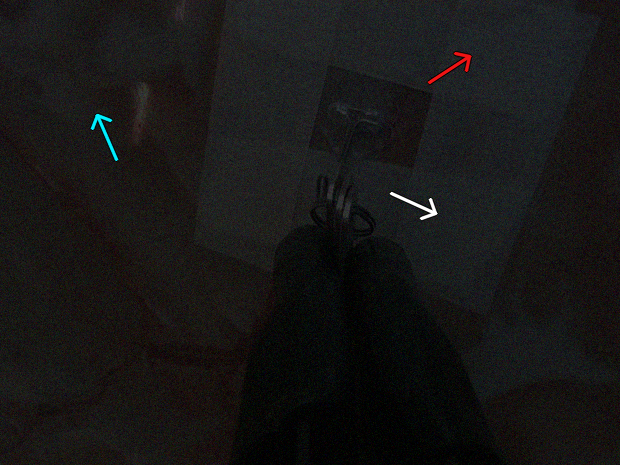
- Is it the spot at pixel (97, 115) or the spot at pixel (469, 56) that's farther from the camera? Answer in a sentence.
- Comparing the spot at pixel (469, 56) and the spot at pixel (97, 115), the more distant object is the spot at pixel (97, 115).
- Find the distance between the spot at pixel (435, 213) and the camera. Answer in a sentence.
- From where the picture was taken, the spot at pixel (435, 213) is about 12.0 centimetres away.
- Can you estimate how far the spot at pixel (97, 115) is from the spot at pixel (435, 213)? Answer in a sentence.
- Between the spot at pixel (435, 213) and the spot at pixel (97, 115), the distance is 12.1 centimetres.
